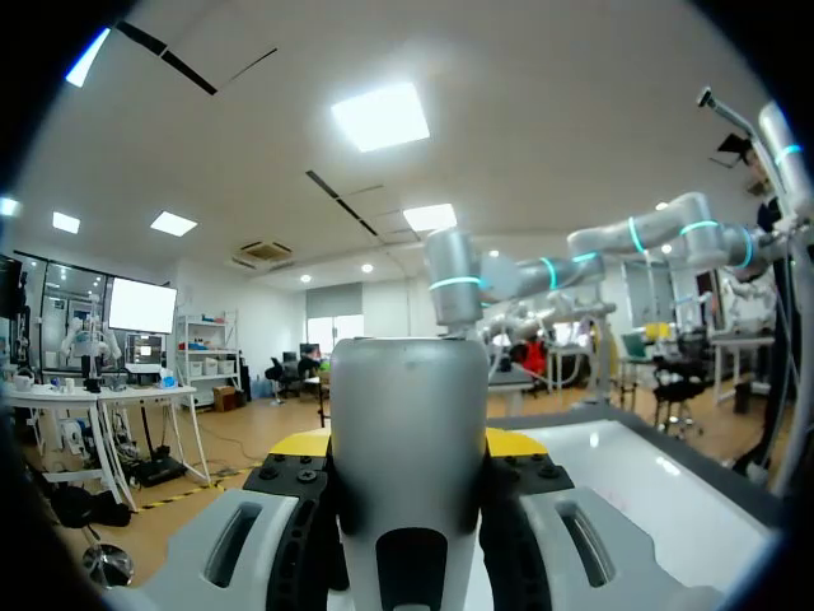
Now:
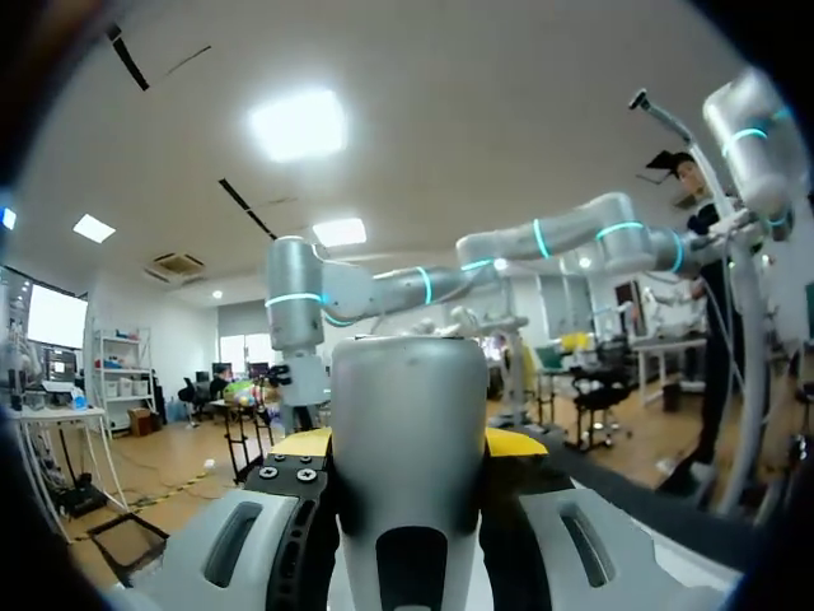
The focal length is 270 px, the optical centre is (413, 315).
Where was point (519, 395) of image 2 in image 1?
[604, 382]
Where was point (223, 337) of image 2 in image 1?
[311, 319]
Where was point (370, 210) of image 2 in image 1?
[459, 195]
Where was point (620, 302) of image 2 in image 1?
[700, 292]
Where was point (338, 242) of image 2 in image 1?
[429, 226]
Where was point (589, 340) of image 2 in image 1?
[671, 330]
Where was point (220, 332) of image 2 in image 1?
[308, 314]
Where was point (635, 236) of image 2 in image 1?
[711, 234]
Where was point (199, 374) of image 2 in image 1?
[285, 354]
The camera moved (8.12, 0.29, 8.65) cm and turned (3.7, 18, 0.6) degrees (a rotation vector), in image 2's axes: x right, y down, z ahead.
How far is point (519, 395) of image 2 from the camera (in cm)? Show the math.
Match in image 1: (604, 382)
Lens distortion: too large to triangulate
Estimated depth ~ 207.0 cm
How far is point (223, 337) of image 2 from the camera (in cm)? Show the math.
Match in image 1: (311, 319)
Lens distortion: too large to triangulate
Estimated depth ~ 449.4 cm
